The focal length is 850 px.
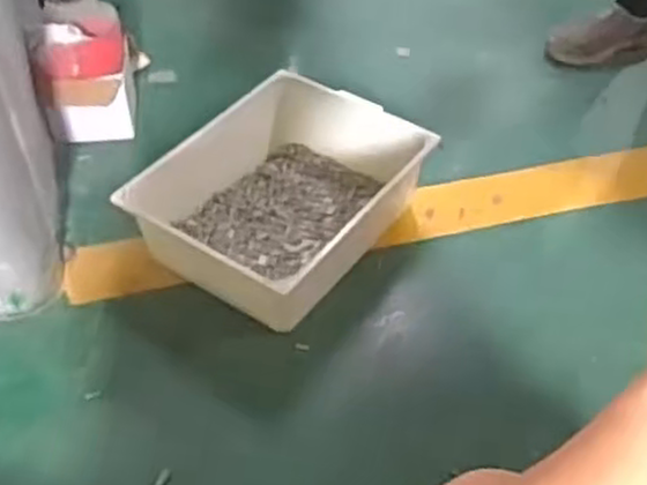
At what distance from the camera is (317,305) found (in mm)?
1099

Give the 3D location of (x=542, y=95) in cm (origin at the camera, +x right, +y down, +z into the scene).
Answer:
(37.1, -25.0, 141.6)

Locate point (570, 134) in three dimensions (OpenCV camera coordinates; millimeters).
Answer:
(395, -173, 1338)

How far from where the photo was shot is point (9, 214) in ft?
3.353

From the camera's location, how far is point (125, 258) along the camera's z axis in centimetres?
117.9

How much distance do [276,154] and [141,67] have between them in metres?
0.338

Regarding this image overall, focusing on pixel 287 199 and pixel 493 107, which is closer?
pixel 287 199

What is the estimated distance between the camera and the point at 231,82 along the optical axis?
1.484 metres

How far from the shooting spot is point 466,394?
37.18 inches

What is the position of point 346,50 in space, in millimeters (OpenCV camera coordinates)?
(41, -350, 1538)

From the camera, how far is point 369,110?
121.9 cm

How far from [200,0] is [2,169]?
777 mm

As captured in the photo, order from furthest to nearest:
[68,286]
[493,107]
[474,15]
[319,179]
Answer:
[474,15] > [493,107] > [319,179] > [68,286]

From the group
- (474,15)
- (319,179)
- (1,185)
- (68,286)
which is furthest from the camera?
(474,15)

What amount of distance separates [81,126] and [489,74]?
68.2 cm

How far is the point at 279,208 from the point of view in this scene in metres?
1.217

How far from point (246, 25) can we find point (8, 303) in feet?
2.499

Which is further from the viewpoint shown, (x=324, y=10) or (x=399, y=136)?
(x=324, y=10)

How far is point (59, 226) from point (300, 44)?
0.594 metres

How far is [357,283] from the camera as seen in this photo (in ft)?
3.705

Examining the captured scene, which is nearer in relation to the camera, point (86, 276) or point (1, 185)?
point (1, 185)

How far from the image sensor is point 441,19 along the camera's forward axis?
1.582 m

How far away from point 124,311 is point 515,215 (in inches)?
21.83
